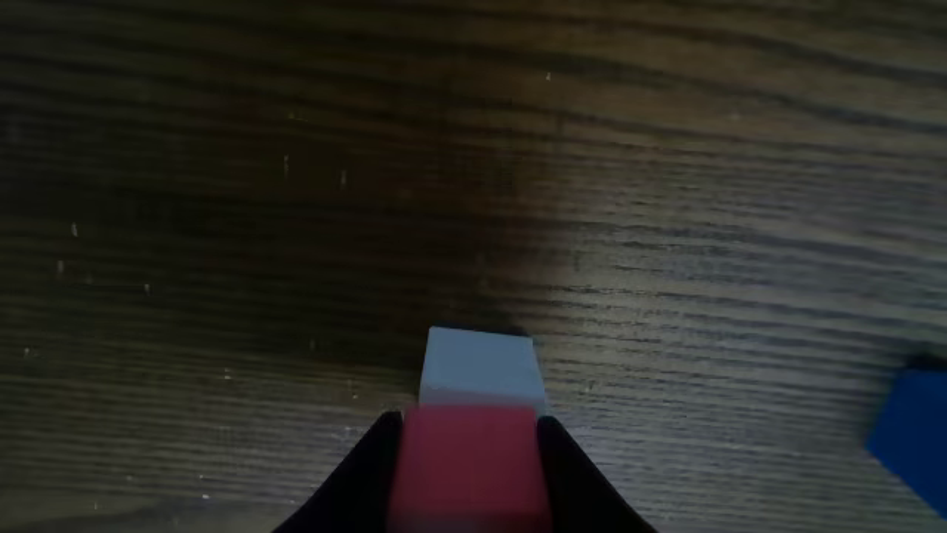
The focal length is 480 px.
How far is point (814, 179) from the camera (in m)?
0.108
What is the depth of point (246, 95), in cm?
10.3
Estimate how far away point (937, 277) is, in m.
0.115
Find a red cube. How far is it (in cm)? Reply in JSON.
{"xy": [468, 487], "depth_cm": 7.5}
